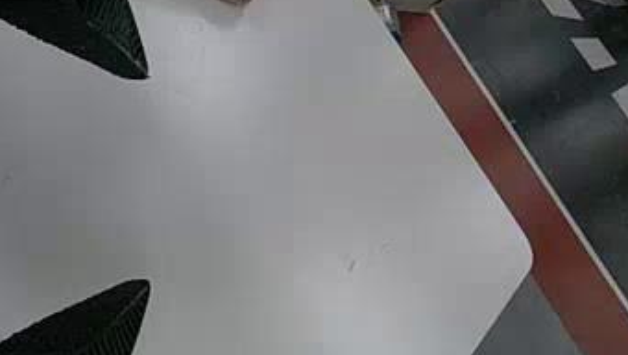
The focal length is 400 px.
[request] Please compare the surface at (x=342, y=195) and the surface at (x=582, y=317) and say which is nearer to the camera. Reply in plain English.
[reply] Looks like the surface at (x=342, y=195).
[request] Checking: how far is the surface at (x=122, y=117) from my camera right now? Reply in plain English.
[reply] Around 29.8 cm.
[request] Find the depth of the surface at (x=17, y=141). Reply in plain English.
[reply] I'd say 24.8 cm.
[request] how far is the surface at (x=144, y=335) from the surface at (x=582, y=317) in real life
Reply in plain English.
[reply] Looks like 265.0 cm.
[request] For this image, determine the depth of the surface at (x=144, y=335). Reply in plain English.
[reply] Approximately 24.0 cm.
